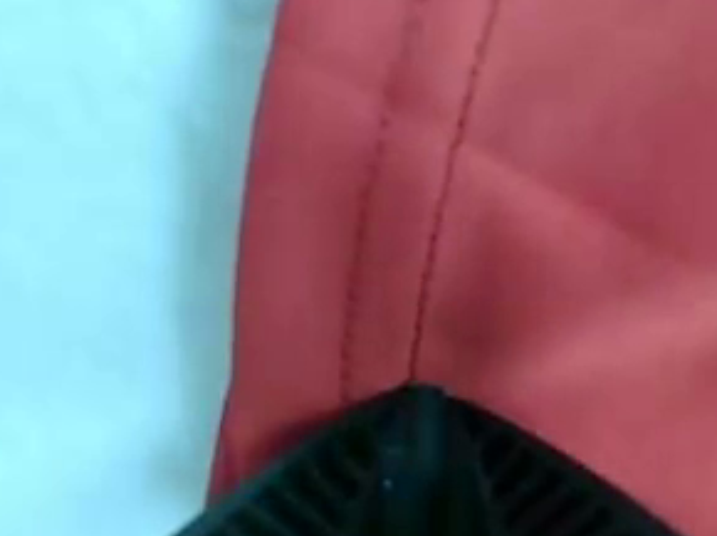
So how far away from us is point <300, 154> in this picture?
120 mm.
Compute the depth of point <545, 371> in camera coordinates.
124 mm.
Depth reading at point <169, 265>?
127 mm.
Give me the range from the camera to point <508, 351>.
124 mm.
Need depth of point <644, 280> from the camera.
120 mm.
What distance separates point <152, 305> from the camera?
128 mm.
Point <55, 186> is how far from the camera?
127 mm.
